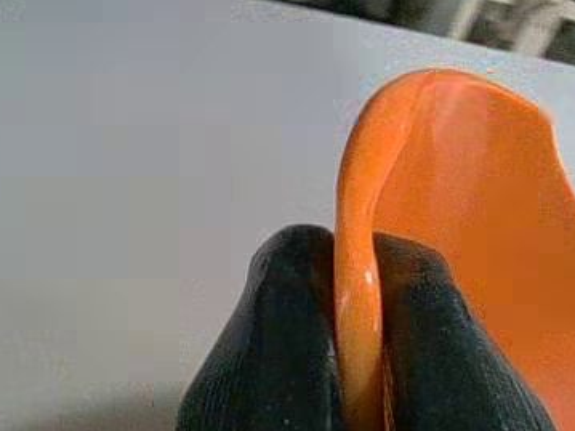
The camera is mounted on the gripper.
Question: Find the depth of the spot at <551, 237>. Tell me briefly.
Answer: Somewhere near 0.193 metres.

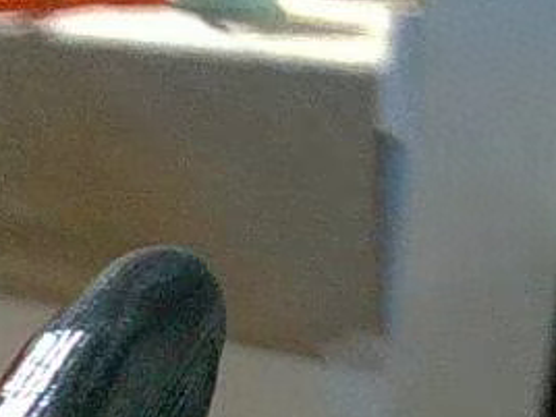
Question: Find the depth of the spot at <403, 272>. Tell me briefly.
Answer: Somewhere near 0.480 metres.

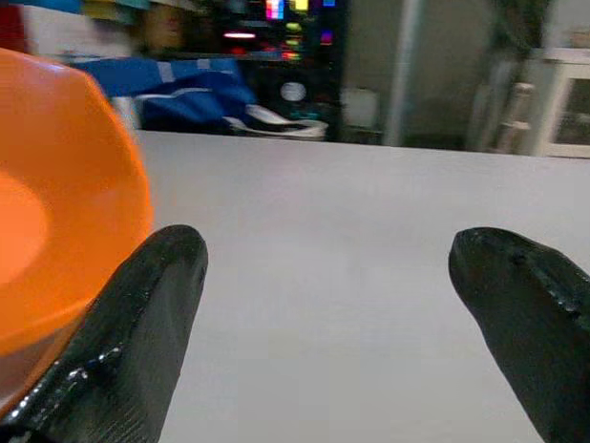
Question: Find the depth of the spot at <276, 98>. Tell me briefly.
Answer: Somewhere near 0.993 metres.

